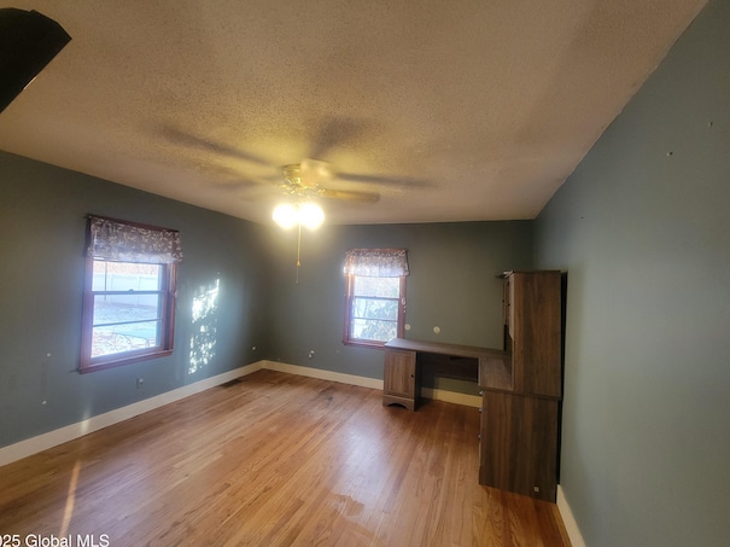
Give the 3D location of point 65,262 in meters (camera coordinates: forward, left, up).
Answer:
(2.68, 2.65, 0.09)

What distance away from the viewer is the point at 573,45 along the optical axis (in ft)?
3.60

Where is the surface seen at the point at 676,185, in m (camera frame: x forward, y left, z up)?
(1.08, -1.04, 0.29)

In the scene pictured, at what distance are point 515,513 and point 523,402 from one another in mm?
742

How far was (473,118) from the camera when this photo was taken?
1588 mm

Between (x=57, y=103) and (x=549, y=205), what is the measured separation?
12.1 feet

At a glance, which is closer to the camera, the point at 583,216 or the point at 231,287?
the point at 583,216

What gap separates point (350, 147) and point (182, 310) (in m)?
3.11

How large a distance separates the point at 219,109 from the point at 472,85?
3.96 ft

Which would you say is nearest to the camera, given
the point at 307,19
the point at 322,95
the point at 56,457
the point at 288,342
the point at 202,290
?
the point at 307,19

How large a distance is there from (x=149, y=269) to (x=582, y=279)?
13.4ft

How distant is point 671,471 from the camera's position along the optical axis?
103cm

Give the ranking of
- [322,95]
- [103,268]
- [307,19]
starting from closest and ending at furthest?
[307,19], [322,95], [103,268]

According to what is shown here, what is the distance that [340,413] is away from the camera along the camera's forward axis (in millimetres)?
3638

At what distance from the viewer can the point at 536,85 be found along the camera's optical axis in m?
1.31

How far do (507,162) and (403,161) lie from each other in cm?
70

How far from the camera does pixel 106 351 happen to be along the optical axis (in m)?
3.05

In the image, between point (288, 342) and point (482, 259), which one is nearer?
point (482, 259)

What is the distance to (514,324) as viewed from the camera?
2.41 meters

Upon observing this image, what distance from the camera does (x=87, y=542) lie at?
172cm

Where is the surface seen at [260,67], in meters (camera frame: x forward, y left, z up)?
(1.24, 0.42, 0.82)

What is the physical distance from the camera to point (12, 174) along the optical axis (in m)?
2.36
